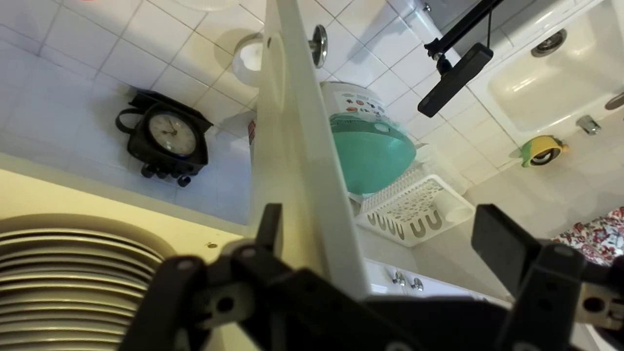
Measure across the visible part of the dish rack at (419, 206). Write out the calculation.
True size ≈ 39.4 cm
Edge pixels: (386, 237), (457, 171)
Size in the image = √((457 − 386)² + (237 − 171)²) = 97 px
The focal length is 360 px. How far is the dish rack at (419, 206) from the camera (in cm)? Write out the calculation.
Distance = focal length × true size / size in the image = 360 × 39.4 / 97 = 146.2 cm
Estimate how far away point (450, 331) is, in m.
0.085
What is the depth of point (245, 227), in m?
0.555
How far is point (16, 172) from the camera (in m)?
0.365
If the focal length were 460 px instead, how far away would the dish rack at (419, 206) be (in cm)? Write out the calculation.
Distance = focal length × true size / size in the image = 460 × 39.4 / 97 = 186.8 cm
